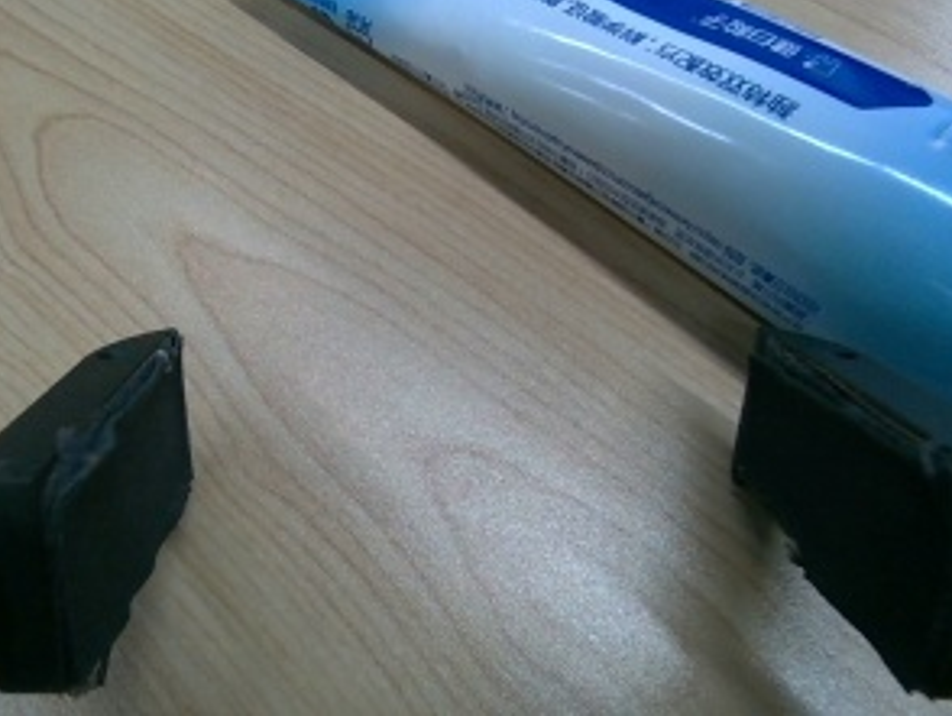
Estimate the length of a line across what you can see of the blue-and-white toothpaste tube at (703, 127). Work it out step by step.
Physical size: about 3.6 cm
Endpoints: (651, 232), (761, 15)
Size in the image = sqrt((761 - 651)^2 + (232 - 15)^2) = 243 px
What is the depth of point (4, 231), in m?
0.125
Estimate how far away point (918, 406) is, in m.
0.067
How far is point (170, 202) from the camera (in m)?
0.128
